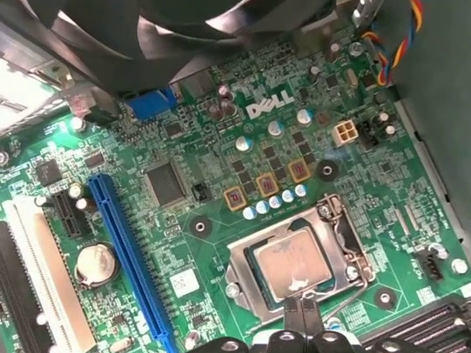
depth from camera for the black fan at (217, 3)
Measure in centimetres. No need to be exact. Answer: Roughly 10 cm.
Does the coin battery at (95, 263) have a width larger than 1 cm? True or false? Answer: True.
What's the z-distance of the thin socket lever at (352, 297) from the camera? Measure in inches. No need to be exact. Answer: Roughly 7 in.
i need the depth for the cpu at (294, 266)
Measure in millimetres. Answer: Roughly 179 mm.
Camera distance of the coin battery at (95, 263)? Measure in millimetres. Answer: Roughly 178 mm.
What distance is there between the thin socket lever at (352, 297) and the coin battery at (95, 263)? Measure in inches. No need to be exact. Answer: Roughly 5 in.
